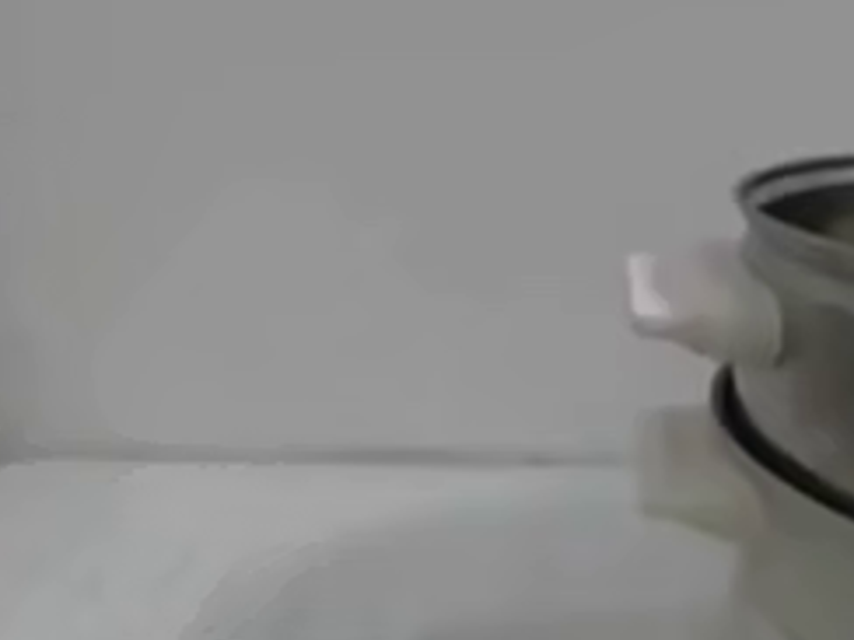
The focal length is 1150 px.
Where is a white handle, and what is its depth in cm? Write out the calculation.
Position in the image: (705, 306)
Opposite edges: (631, 304), (775, 304)
Size in pixels = 775 − 631 = 144 px
Actual size ≈ 4.4 cm
Depth = focal length × actual size / size in pixels = 1150 × 4.4 / 144 = 35.1 cm
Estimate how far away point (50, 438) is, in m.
0.714
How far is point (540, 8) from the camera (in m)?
0.637
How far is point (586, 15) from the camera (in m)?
0.639
